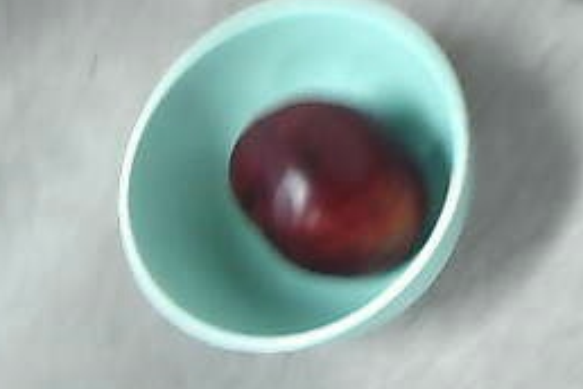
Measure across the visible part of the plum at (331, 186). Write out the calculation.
Actual span: about 5.2 cm
Edge pixels: (274, 245), (387, 131)
Apparent span = sqrt((387 - 274)^2 + (245 - 131)^2) = 161 px
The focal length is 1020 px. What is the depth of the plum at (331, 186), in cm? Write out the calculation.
Depth = focal length * actual span / apparent span = 1020 * 5.2 / 161 = 32.9 cm
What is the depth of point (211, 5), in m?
0.429
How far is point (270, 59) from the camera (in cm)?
35.7
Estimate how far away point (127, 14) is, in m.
0.443
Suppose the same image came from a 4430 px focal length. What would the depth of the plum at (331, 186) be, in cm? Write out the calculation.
Depth = focal length * actual span / apparent span = 4430 * 5.2 / 161 = 143.1 cm
